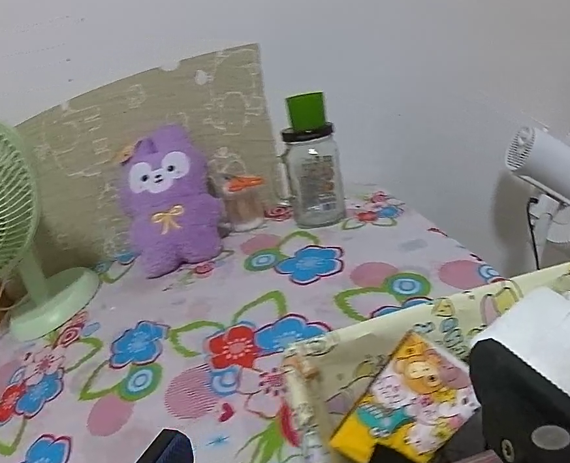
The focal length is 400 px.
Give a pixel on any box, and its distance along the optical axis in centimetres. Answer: <325, 456>, 13.5 cm
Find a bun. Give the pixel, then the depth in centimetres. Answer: bun not found
